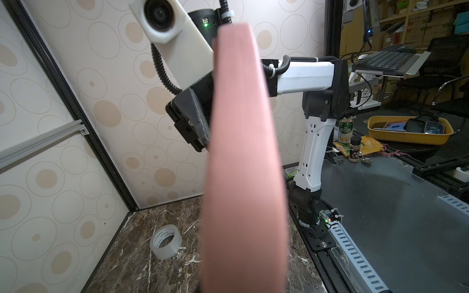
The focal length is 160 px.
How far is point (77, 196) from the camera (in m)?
0.602
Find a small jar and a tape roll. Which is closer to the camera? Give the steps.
Small jar: pixel (355, 141), depth: about 71.3 cm
Tape roll: pixel (168, 230), depth: about 60.8 cm
Depths: 60.8 < 71.3
Closer to the camera: tape roll
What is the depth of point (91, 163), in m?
0.684
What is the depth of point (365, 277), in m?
0.397
